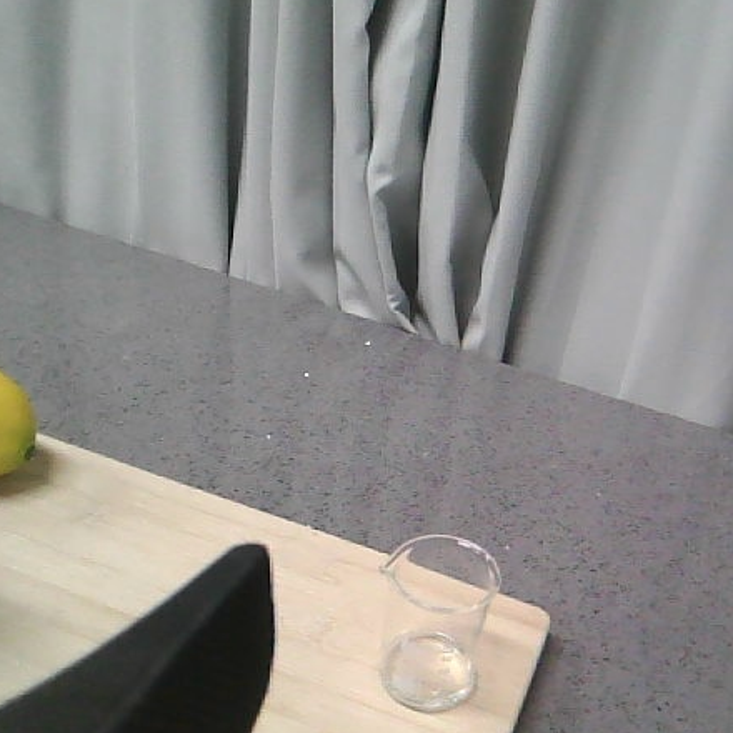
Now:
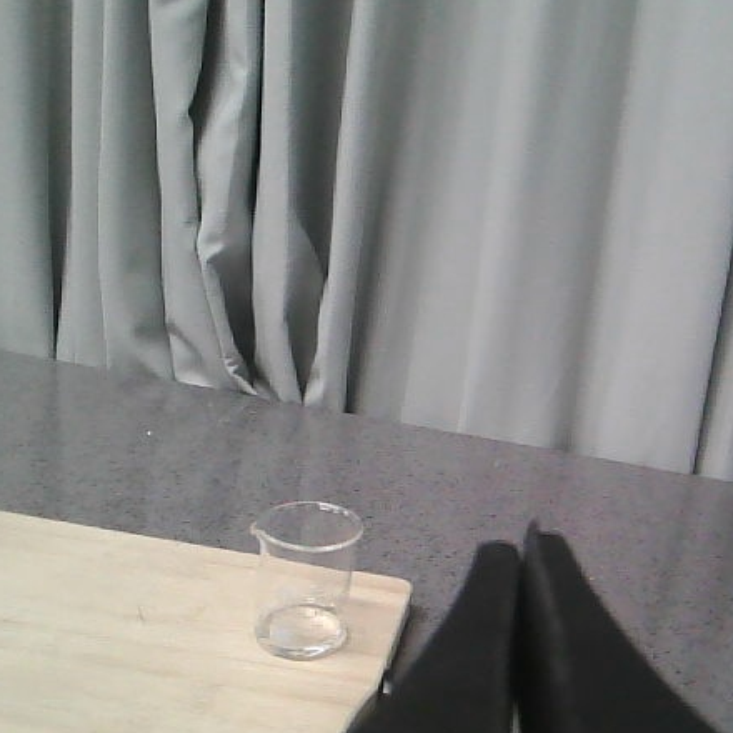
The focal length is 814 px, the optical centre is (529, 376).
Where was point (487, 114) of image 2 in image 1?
[695, 39]
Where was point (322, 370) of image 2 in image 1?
[482, 316]
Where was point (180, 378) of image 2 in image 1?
[344, 307]
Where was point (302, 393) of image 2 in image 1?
[460, 338]
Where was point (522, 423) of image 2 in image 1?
[691, 396]
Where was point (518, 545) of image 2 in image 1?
[675, 565]
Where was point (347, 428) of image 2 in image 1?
[502, 384]
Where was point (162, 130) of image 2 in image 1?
[338, 46]
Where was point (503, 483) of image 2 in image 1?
[663, 473]
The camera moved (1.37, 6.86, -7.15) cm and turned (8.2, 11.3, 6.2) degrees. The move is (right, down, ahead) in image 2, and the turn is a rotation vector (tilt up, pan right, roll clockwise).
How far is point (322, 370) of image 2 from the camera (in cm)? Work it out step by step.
Match in image 1: (482, 316)
Lens distortion: small
Corrected for the turn = (482, 316) rotated by (-8.2, -11.3, -6.2) degrees = (317, 447)
Shift in y = 447 − 370 = 77 px
Pixels from centre = 447 − 376 = 71 px
Depth = (focal length × move down − pixels from centre × move ahead) ÷ shift = (814 × 6.86 − 71 × (-7.15)) ÷ 77 = (5584.04 − (-507.65)) ÷ 77 = 6091.69 ÷ 77 = 79.1 cm
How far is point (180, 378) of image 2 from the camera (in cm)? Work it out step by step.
Match in image 1: (344, 307)
Lens distortion: small
Corrected for the turn = (344, 307) rotated by (-8.2, -11.3, -6.2) degrees = (164, 454)
Shift in y = 454 − 378 = 76 px
Pixels from centre = 454 − 376 = 78 px
Depth = (focal length × move down − pixels from centre × move ahead) ÷ shift = (814 × 6.86 − 78 × (-7.15)) ÷ 76 = (5584.04 − (-557.7)) ÷ 76 = 6141.74 ÷ 76 = 80.8 cm
